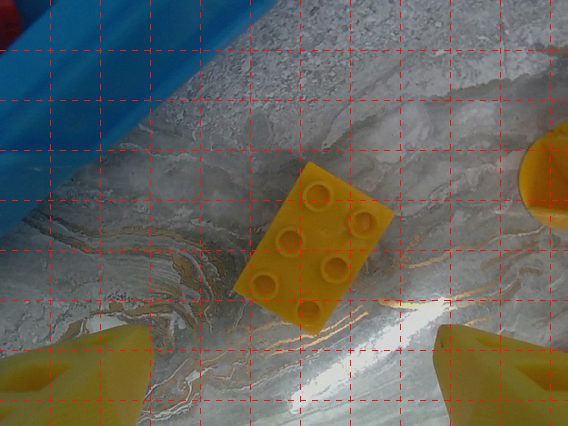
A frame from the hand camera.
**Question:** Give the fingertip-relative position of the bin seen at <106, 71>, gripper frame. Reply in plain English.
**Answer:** Should be 0.042 m to the left, 0.067 m up and 0.014 m forward.

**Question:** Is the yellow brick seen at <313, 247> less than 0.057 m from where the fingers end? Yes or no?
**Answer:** Yes.

